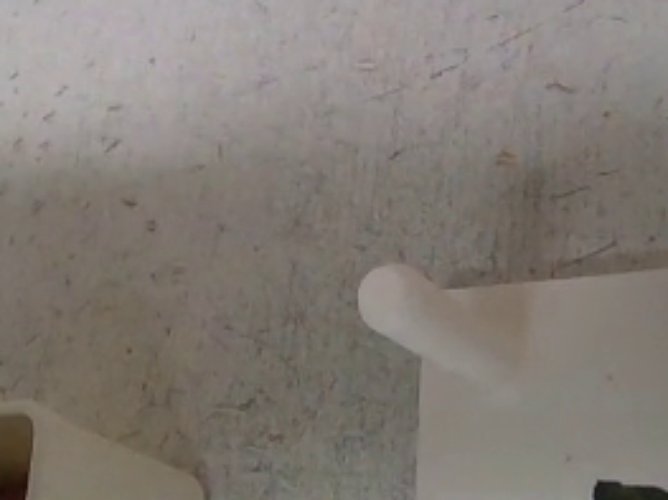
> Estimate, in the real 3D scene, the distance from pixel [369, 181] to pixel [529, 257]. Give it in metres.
They're about 0.06 metres apart.
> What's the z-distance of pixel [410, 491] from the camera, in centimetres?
Pixel [410, 491] sits about 25 centimetres away.
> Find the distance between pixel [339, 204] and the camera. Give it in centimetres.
That's 29 centimetres.
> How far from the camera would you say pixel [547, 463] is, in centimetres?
Maybe 22 centimetres.
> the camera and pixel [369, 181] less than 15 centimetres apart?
no
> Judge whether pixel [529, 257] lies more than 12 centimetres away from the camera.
yes
